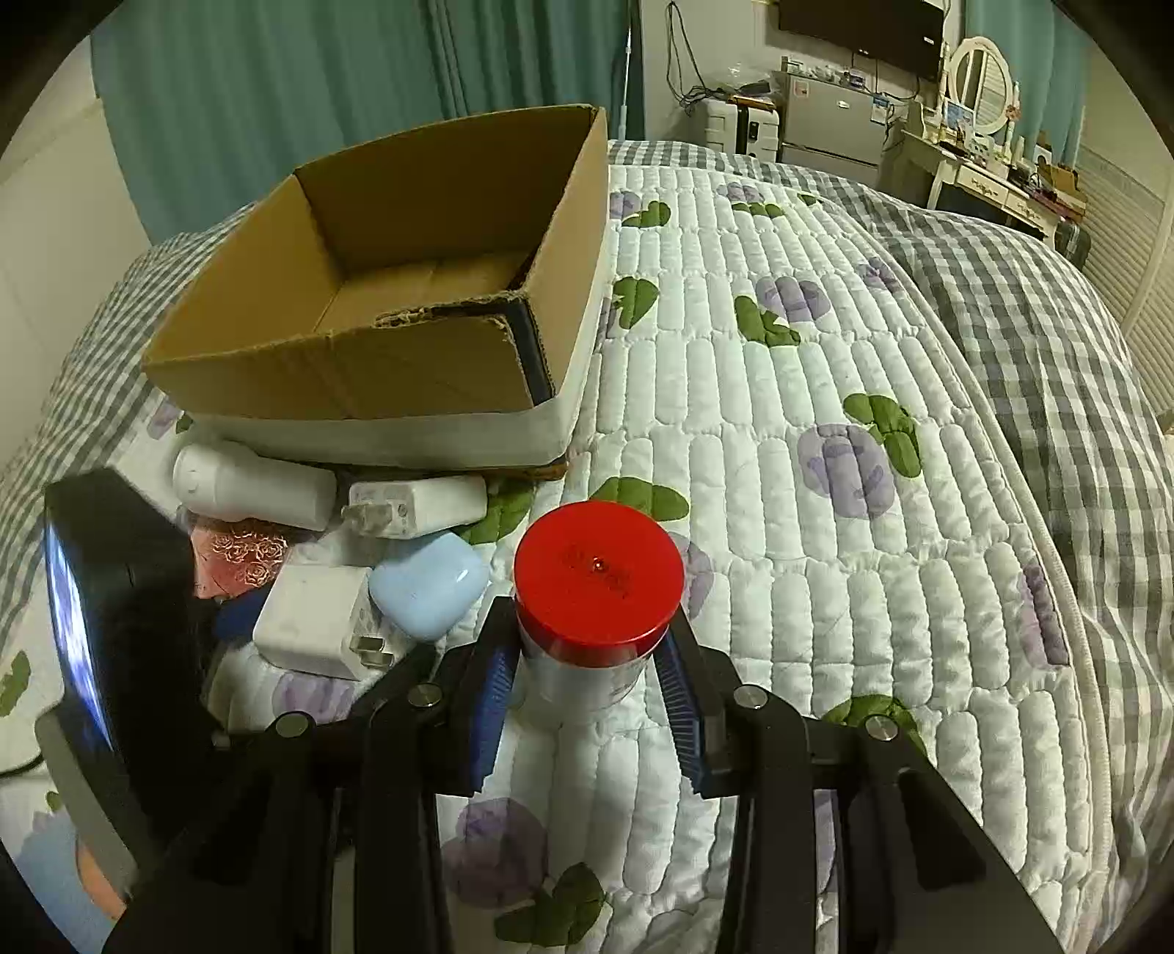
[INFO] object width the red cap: 35 millimeters
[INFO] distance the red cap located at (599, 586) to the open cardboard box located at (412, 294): 279 millimeters
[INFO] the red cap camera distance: 89 millimeters
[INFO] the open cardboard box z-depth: 281 millimeters
